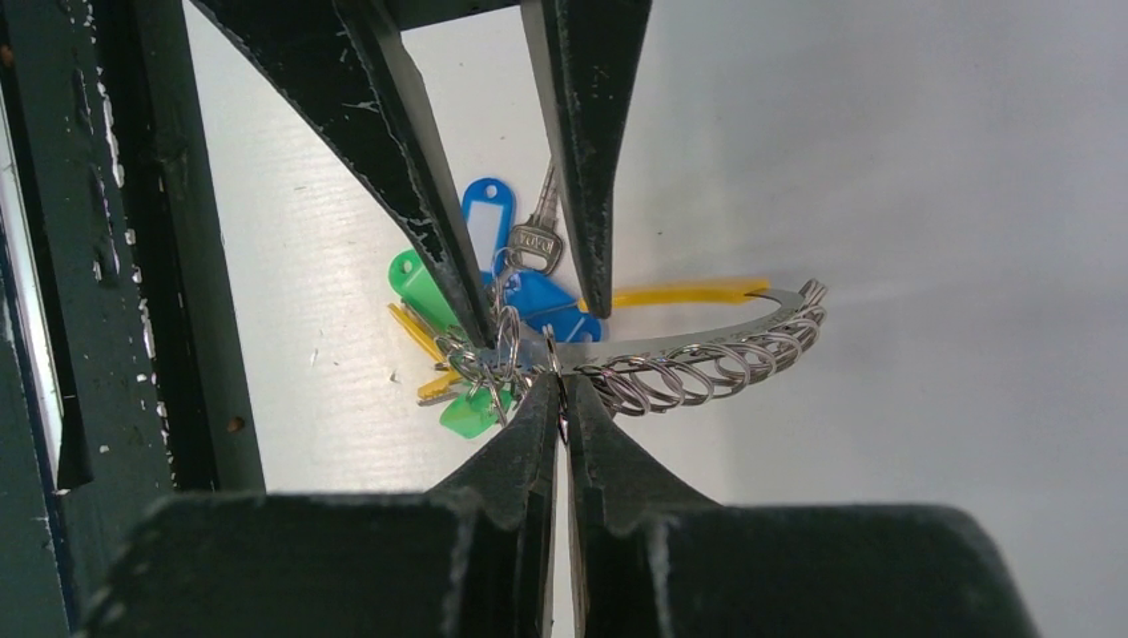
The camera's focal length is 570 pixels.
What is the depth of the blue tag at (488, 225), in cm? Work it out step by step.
True size ~ 4.6 cm
Endpoints: (488, 178), (488, 282)
Size in pixels = 282 - 178 = 104 px
Depth = focal length * true size / size in pixels = 570 * 4.6 / 104 = 25.2 cm
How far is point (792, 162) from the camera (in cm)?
25.0
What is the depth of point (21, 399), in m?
0.263
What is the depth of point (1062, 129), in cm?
24.6
